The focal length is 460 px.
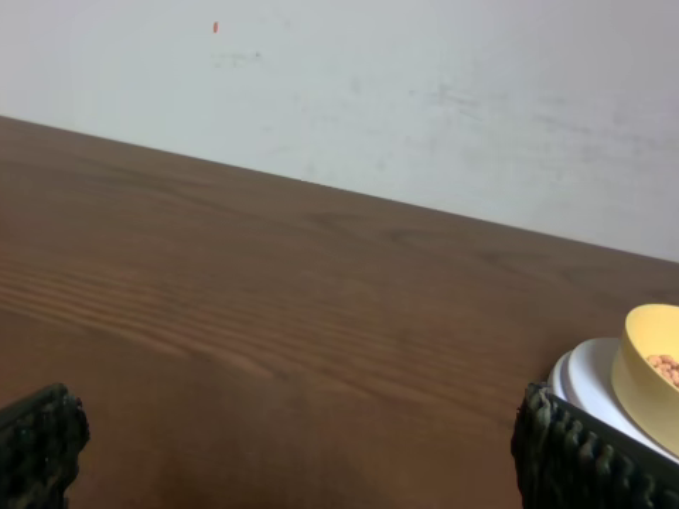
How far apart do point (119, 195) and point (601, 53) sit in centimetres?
54.5

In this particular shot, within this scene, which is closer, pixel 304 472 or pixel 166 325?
pixel 304 472

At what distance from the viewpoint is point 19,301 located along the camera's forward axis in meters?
0.317

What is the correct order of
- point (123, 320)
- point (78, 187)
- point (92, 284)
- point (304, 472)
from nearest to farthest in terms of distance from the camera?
point (304, 472)
point (123, 320)
point (92, 284)
point (78, 187)

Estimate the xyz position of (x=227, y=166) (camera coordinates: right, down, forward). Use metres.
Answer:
(-0.148, -0.115, 0.591)

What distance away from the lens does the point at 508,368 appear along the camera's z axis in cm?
37.1

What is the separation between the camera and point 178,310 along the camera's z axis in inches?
13.62

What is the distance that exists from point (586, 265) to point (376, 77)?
0.326m

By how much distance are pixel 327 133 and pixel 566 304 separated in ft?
1.087

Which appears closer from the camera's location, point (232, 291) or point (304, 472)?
point (304, 472)

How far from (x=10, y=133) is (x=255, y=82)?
0.317 m

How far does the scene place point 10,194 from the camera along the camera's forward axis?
43.2 cm

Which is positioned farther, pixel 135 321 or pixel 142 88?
pixel 142 88

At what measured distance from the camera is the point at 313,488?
25.2cm

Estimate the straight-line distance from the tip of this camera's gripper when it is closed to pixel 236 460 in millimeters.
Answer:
187

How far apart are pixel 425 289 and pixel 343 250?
8.9 cm

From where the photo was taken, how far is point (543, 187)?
0.602m

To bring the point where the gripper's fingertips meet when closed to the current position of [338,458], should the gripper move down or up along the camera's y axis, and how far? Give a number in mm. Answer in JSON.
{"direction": "down", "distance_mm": 87}

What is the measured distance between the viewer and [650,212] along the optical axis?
2.010 feet

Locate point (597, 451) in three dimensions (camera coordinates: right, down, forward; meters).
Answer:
(0.042, 0.032, 0.077)

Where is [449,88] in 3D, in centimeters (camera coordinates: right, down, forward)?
(12.6, -19.4, 54.5)

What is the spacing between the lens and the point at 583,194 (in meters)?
0.604

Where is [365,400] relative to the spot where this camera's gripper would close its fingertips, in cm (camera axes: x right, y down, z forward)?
(2.5, 6.5, 21.7)

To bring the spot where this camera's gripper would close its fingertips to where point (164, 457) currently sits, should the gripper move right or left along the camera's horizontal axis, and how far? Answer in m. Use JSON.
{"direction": "left", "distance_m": 0.089}

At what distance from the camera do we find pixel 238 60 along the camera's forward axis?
53.9 cm

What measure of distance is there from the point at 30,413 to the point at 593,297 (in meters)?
0.518

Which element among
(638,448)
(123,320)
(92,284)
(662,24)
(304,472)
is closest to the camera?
(638,448)
